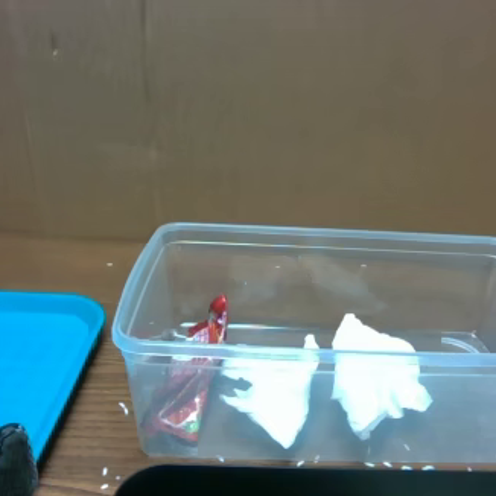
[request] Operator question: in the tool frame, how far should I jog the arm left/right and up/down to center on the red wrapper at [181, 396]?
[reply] left 51 millimetres; down 117 millimetres
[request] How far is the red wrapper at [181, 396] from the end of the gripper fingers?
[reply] 207 millimetres
